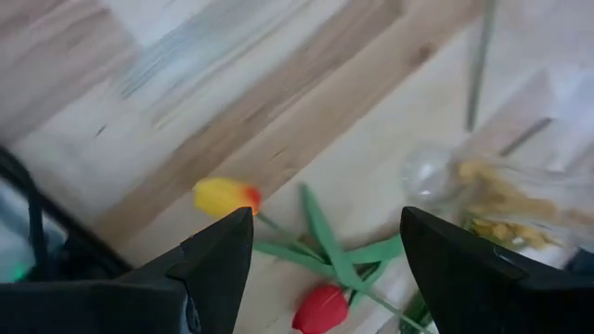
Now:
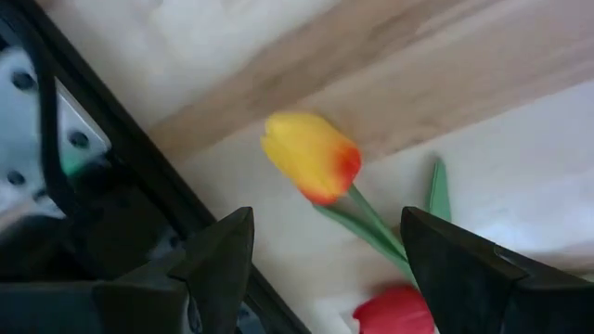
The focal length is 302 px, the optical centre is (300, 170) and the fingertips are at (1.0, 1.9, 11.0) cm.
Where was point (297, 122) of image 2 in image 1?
[216, 180]
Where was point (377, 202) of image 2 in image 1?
[281, 222]
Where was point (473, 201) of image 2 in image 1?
[333, 207]
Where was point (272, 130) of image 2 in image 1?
[200, 189]
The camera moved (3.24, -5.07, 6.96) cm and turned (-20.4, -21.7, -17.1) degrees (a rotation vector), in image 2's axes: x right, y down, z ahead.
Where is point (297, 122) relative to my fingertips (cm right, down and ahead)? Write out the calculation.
Match in image 1: (216, 180)
Lens distortion: small
Without the rotation = (216, 180) rotated by (20.4, 21.7, 17.1) degrees = (348, 62)
Disparity in y = 62 - 122 = -60 px
Pixels from centre = 62 - 170 = -108 px
Depth = (focal length × move down - pixels from centre × move ahead) / disparity = (302 × (-5.07) - (-108) × 6.96) / (-60) = (-1531.14 - (-751.68)) / (-60) = -779.46 / (-60) = 13.0 cm
Right of the camera = (x - centre x) × depth / focal length = (297 - 300) × 13.0 / 302 = -0.1 cm
Down from the camera = (y - centre y) × depth / focal length = (122 - 170) × 13.0 / 302 = -2.1 cm
From the fingertips = (right, down, depth) - fingertips = (-0.1, -2.1, 13.0) - (1.0, 1.9, 11.0) = (-1.1, -4.0, 2.0) cm
Would the fingertips close on that exact spot? no
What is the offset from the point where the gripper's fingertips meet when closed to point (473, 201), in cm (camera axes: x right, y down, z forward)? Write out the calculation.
Match in image 1: (333, 207)
Lens distortion: small
Without the rotation = (333, 207) rotated by (20.4, 21.7, 17.1) degrees = (464, 125)
Disparity in y = 125 - 201 = -76 px
Pixels from centre = 125 - 170 = -45 px
Depth = (focal length × move down - pixels from centre × move ahead) / disparity = (302 × (-5.07) - (-45) × 6.96) / (-76) = (-1531.14 - (-313.2)) / (-76) = -1217.94 / (-76) = 16.0 cm
Right of the camera = (x - centre x) × depth / focal length = (473 - 300) × 16.0 / 302 = 9.2 cm
Down from the camera = (y - centre y) × depth / focal length = (201 - 170) × 16.0 / 302 = 1.6 cm
From the fingertips = (right, down, depth) - fingertips = (9.2, 1.6, 16.0) - (1.0, 1.9, 11.0) = (8.2, -0.3, 5.0) cm
Would the fingertips close on that exact spot? no
